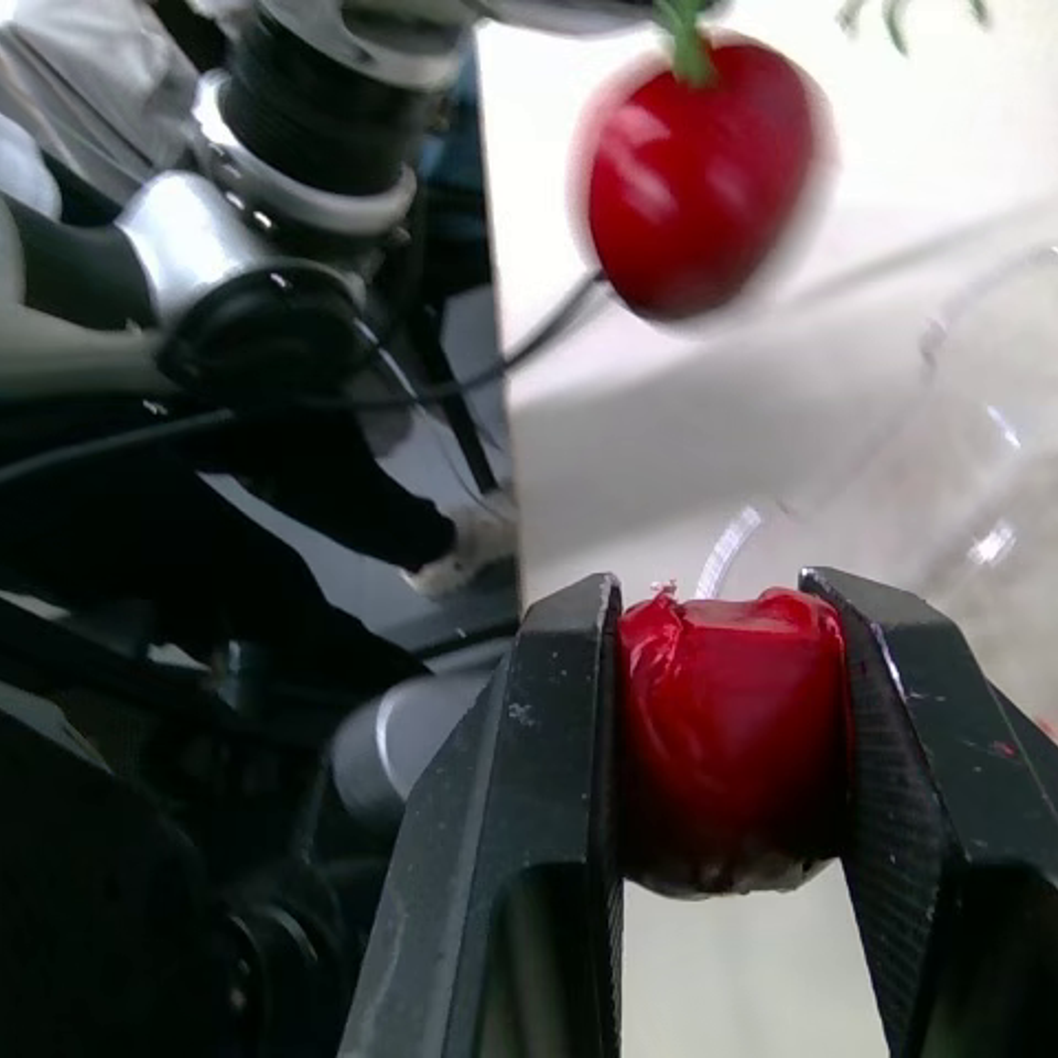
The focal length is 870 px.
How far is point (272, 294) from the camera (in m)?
0.278
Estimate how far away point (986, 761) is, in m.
0.062
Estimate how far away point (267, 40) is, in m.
0.241
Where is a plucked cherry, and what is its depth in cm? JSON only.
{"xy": [730, 728], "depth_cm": 7.4}
